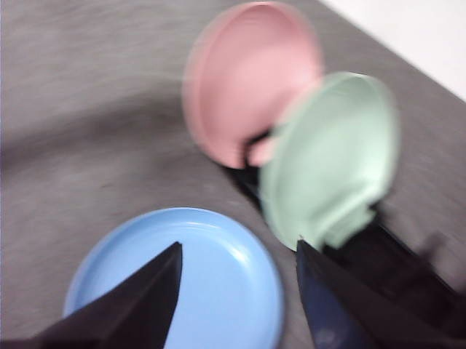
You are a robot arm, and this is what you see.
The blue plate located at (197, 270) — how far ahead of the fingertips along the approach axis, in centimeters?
19.2 cm

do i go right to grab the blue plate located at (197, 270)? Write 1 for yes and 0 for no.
0

